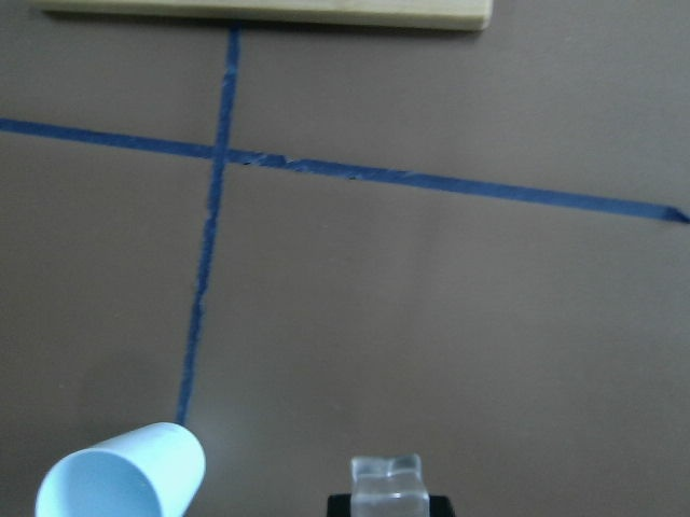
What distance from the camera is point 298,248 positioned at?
0.351m

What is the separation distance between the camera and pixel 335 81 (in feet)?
1.145

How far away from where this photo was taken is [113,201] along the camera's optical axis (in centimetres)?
36.6

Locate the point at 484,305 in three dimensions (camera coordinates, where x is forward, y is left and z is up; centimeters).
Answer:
(33.7, -9.3, -3.3)

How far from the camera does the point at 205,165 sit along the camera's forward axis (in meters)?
0.359

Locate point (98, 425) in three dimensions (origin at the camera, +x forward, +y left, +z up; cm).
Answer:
(36.7, 18.3, -12.5)

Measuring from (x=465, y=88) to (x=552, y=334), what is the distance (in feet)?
0.576

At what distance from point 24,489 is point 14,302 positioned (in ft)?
0.465

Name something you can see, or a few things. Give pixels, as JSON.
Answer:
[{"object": "clear ice cube", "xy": [386, 480]}]

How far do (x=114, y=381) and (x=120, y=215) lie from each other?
122 mm

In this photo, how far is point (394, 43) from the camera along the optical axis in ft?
1.131

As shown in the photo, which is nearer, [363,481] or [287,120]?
[363,481]

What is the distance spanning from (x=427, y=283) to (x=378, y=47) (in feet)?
0.548

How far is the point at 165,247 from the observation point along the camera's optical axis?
0.362 metres

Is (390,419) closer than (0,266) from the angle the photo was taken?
Yes

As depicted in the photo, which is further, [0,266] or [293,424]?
[0,266]

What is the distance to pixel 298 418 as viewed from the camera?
350 millimetres

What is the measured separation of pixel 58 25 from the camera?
1.220 feet
